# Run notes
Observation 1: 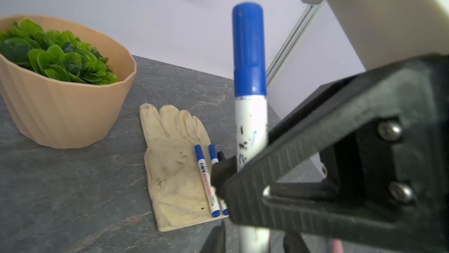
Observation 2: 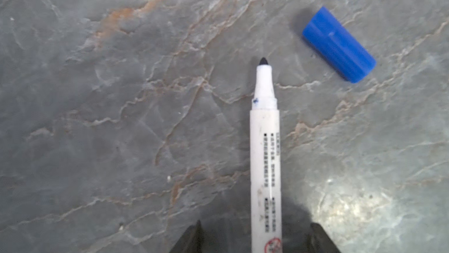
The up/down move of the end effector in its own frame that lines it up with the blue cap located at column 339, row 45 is 3.1 in up.
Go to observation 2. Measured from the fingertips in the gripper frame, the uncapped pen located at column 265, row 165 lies 0.3 in to the right, 1.4 in up and 0.3 in forward.
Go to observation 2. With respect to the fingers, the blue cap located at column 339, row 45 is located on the right.
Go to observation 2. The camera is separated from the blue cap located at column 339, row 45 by 3.4 in.
